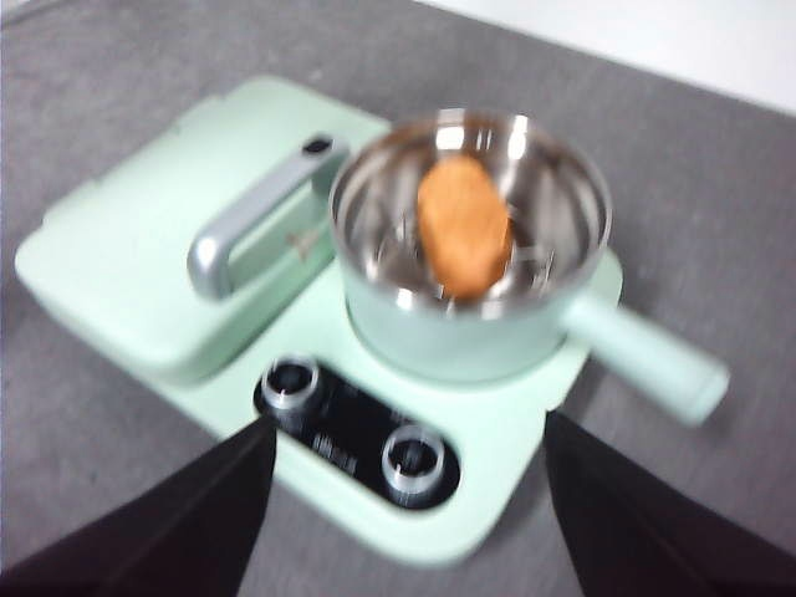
- the lid near (103, 261) observed depth: 36 cm
- side shift to align with the orange-brown potato near (463, 214): right: 3 cm
- fingertip-to-lid near (103, 261) lateral offset: left: 20 cm
